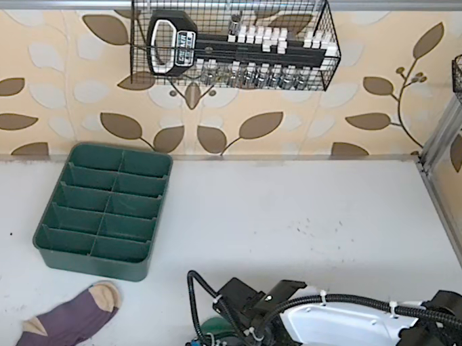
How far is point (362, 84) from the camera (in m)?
1.104
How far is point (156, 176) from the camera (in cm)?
110.8
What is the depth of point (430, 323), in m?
0.515
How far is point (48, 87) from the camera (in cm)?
110.9
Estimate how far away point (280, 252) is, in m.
1.063
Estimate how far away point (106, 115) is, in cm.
117.4
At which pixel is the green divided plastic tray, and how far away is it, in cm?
(102, 212), 103.8 cm
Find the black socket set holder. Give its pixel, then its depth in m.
(246, 55), 0.847 m
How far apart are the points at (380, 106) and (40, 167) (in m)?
0.807
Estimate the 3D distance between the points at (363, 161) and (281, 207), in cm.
26.8
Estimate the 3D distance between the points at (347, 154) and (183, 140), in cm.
41.5
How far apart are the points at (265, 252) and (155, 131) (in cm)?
39.5
